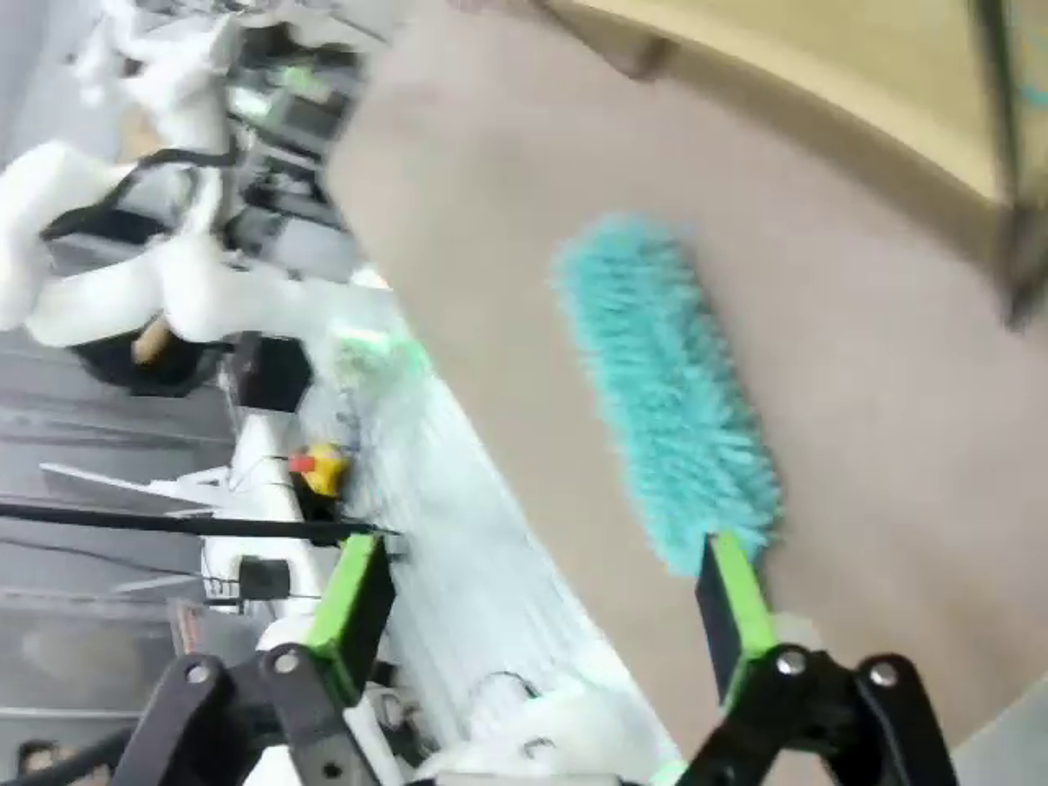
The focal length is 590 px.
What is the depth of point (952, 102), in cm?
18.1
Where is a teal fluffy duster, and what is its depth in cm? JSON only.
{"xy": [700, 474], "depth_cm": 40.4}
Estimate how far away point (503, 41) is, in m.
0.677
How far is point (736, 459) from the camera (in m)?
0.391
